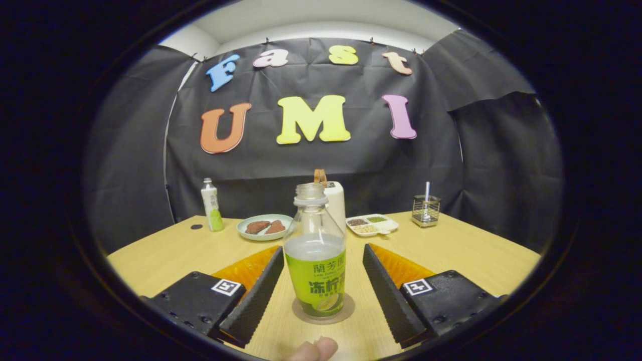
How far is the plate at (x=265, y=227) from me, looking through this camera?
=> Close to 54.0 centimeters.
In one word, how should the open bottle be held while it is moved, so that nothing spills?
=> Upright
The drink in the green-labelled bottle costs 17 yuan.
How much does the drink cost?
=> 17 yuan
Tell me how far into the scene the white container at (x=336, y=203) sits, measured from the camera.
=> It's 42.2 centimeters away.
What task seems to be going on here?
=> The gripper seems to be getting ready to grasp the bottle between its jaws.
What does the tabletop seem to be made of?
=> It seems to be made of light-coloured wood or a wood-look material.
